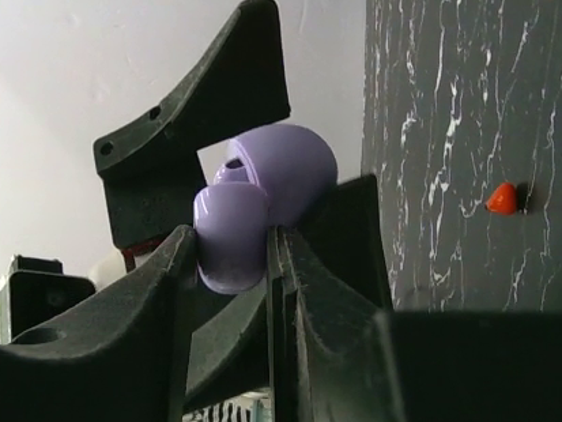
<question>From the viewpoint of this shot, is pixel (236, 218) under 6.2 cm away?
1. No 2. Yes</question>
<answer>1</answer>
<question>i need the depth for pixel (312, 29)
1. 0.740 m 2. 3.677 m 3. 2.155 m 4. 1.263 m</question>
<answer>1</answer>
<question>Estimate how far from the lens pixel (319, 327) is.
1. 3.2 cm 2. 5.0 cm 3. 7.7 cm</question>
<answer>3</answer>
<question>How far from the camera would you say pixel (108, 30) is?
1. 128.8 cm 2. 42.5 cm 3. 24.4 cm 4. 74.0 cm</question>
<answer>4</answer>
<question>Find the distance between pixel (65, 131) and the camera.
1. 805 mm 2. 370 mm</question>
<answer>1</answer>
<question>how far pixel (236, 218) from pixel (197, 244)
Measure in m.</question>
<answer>0.012 m</answer>
